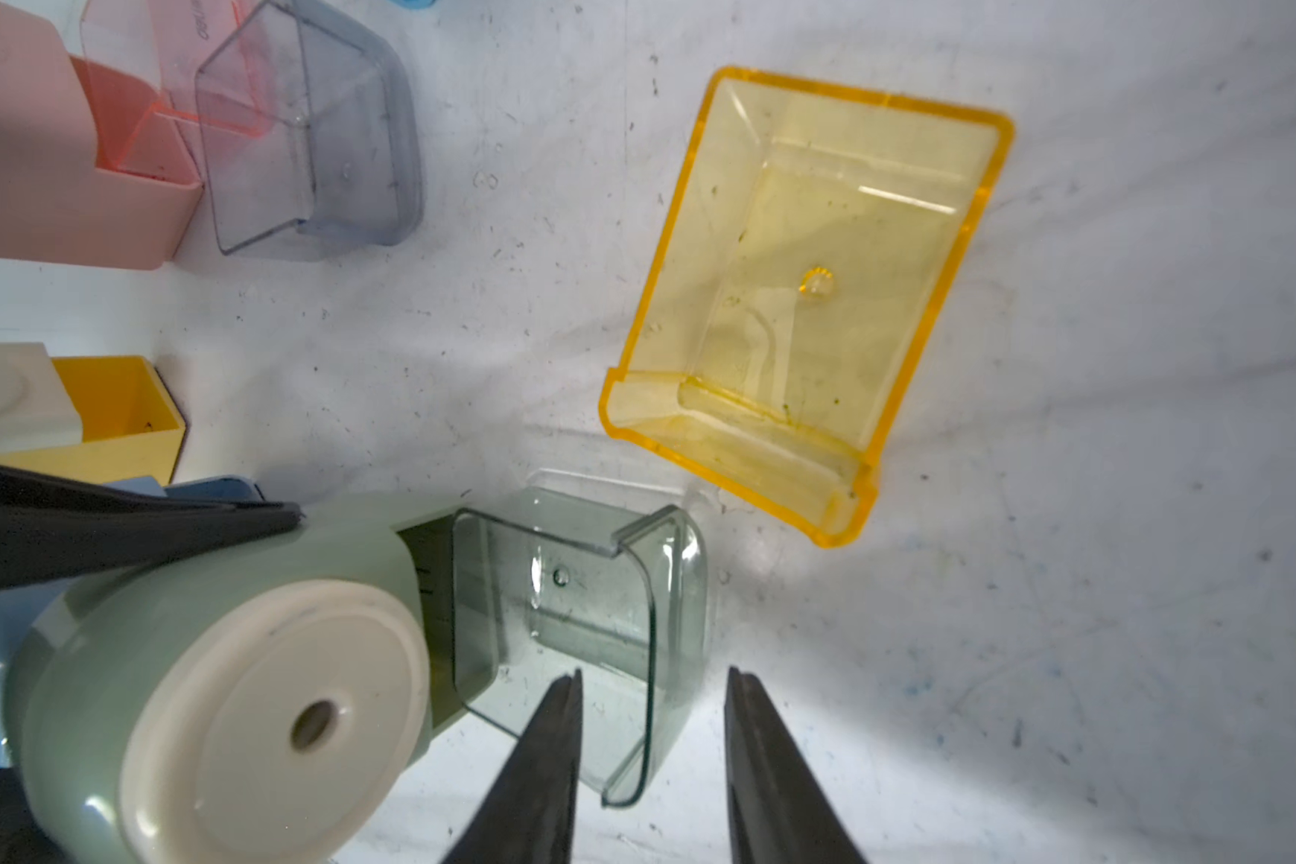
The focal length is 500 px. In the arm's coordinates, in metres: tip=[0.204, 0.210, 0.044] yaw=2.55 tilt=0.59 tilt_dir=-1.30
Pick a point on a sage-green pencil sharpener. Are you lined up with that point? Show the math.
Sage-green pencil sharpener: at (216, 557)
Where the gripper would land: (716, 627)
Offset right in the image ≈ -0.087 m
Offset up in the image ≈ 0.022 m
Image right, in the arm's axes = (cos(yaw), sin(yaw)) = (cos(2.55), sin(2.55)) = (-0.830, 0.558)
Image up, in the arm's axes = (-sin(yaw), cos(yaw)) = (-0.558, -0.830)
Move = offset right × image right + offset up × image up = -0.087 × (-0.830, 0.558) + 0.022 × (-0.558, -0.830) = (0.060, -0.067) m
New position = tip + move = (0.204, 0.210) + (0.060, -0.067) = (0.264, 0.143) m
Distance to move = √(0.060² + (-0.067)²) = 0.090 m
Lined up (within 0.02 m)? 0.090 ≥ 0.02, so no
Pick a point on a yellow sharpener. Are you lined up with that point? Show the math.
Yellow sharpener: at (119, 422)
Where the gripper would land: (716, 627)
Offset right in the image ≈ -0.258 m
Offset up in the image ≈ 0.038 m
Image right, in the arm's axes = (cos(yaw), sin(yaw)) = (cos(2.55), sin(2.55)) = (-0.830, 0.558)
Image up, in the arm's axes = (-sin(yaw), cos(yaw)) = (-0.558, -0.830)
Move = offset right × image right + offset up × image up = -0.258 × (-0.830, 0.558) + 0.038 × (-0.558, -0.830) = (0.193, -0.176) m
New position = tip + move = (0.204, 0.210) + (0.193, -0.176) = (0.397, 0.034) m
Distance to move = √(0.193² + (-0.176)²) = 0.261 m
Lined up (within 0.02 m)? 0.261 ≥ 0.02, so no
